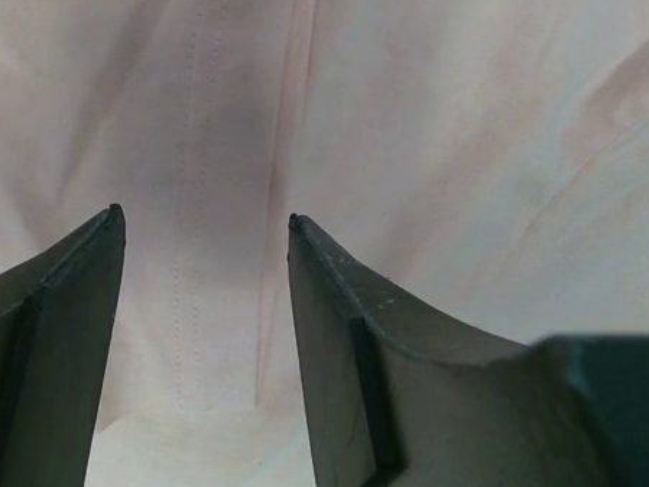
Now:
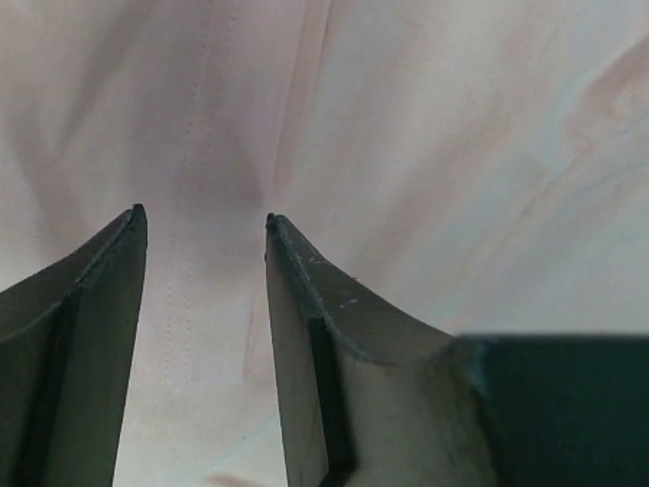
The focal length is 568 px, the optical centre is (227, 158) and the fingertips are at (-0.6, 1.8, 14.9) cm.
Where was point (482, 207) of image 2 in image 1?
[484, 226]
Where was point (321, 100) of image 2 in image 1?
[310, 131]
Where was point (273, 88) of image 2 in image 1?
[261, 124]
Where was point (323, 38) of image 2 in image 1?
[306, 72]
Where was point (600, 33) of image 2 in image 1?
[593, 46]
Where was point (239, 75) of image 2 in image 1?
[226, 114]
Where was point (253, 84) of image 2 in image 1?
[241, 121]
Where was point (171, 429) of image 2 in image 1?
[188, 457]
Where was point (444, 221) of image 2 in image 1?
[447, 242]
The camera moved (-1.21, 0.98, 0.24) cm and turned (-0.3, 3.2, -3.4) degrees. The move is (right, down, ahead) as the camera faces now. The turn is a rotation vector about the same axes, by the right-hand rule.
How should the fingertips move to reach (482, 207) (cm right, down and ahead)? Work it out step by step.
Match in image 1: (484, 226)
Lens distortion: small
Without the rotation = (484, 226) rotated by (0.3, -3.2, 3.4) degrees = (442, 235)
Parallax in x = 442 - 482 = -40 px
Pixels from centre = 442 - 227 = 215 px
Depth = (focal length * move right - pixels from centre * move ahead) / parallax = (568 * (-1.21) - 215 * 0.24) / (-40) = (-687.28 - 51.6) / (-40) = -738.88 / (-40) = 18.5 cm
Right of the camera = (x - centre x) * depth / focal length = (482 - 227) * 18.5 / 568 = 8.3 cm
Down from the camera = (y - centre y) * depth / focal length = (207 - 158) * 18.5 / 568 = 1.6 cm
Offset = (right, down, depth) - fingertips = (8.3, 1.6, 18.5) - (-0.6, 1.8, 14.9) = (8.9, -0.2, 3.6) cm
Between the fingers? no
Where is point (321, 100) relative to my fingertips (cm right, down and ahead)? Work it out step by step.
Match in image 1: (310, 131)
Lens distortion: small
Without the rotation = (310, 131) rotated by (0.3, -3.2, 3.4) degrees = (279, 132)
Parallax in x = 279 - 321 = -42 px
Pixels from centre = 279 - 227 = 52 px
Depth = (focal length * move right - pixels from centre * move ahead) / parallax = (568 * (-1.21) - 52 * 0.24) / (-42) = (-687.28 - 12.48) / (-42) = -699.76 / (-42) = 16.7 cm
Right of the camera = (x - centre x) * depth / focal length = (321 - 227) * 16.7 / 568 = 2.8 cm
Down from the camera = (y - centre y) * depth / focal length = (100 - 158) * 16.7 / 568 = -1.7 cm
Offset = (right, down, depth) - fingertips = (2.8, -1.7, 16.7) - (-0.6, 1.8, 14.9) = (3.4, -3.5, 1.8) cm
Between the fingers? no
